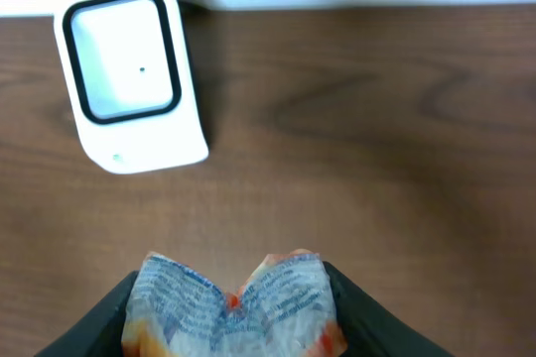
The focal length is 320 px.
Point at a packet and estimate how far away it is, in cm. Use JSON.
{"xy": [188, 321], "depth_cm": 7.2}
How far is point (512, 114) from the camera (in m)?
0.266
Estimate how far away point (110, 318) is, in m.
0.069
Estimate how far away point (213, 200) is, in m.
0.278
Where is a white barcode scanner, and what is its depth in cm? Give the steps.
Pixel: (119, 35)
Edge pixels: (70, 96), (189, 71)
Size in the image = sqrt((189 - 70)^2 + (96 - 71)^2) = 122 px
Actual size: about 8.3 cm
Distance = focal length * actual size / size in the image = 320 * 8.3 / 122 = 21.8 cm
